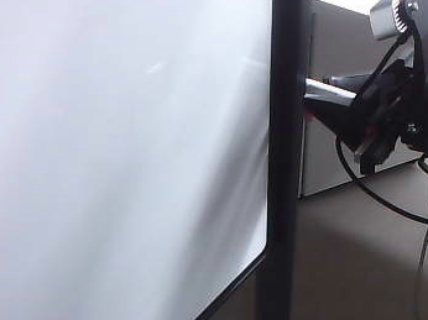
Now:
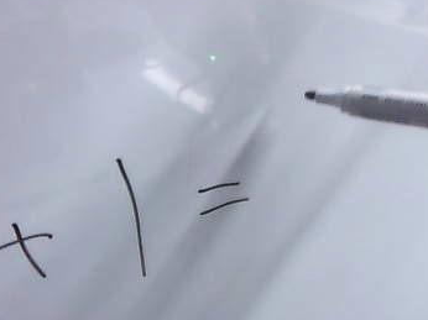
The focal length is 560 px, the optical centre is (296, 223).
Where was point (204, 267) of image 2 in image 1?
out of view
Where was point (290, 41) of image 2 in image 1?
out of view
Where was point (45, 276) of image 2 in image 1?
out of view
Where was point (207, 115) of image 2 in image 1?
out of view
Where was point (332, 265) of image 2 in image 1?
out of view
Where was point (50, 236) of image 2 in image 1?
out of view
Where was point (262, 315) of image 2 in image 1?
out of view
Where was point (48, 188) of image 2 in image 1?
out of view
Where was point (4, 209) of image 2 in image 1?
out of view
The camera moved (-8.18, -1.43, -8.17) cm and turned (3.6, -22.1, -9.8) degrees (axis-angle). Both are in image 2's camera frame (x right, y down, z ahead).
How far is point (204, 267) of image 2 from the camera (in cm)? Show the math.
In image 1: out of view, so can't triangulate
Depth by eye ≈ 32.6 cm
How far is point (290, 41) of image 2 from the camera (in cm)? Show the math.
In image 1: out of view, so can't triangulate
Depth by eye ≈ 29.1 cm
